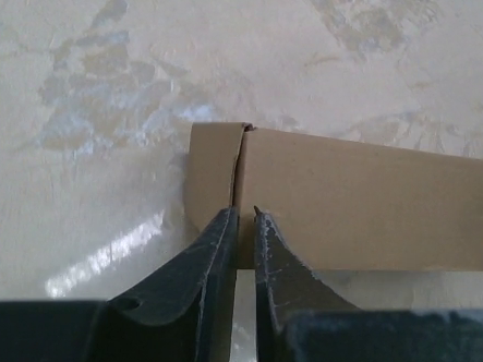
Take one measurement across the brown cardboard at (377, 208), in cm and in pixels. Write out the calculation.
True span ≈ 5.1 cm
Opposite edges: (369, 270), (386, 148)
Span in the image = sqrt((386 - 369)^2 + (270 - 148)^2) = 123 px
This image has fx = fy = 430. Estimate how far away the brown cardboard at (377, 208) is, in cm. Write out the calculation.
Distance from the camera = focal length * true span / span in the image = 430 * 5.1 / 123 = 17.8 cm
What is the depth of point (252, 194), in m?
0.153
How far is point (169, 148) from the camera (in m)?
0.249
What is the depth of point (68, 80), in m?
0.243
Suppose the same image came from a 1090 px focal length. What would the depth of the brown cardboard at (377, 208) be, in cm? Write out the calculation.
Distance from the camera = focal length * true span / span in the image = 1090 * 5.1 / 123 = 45.2 cm
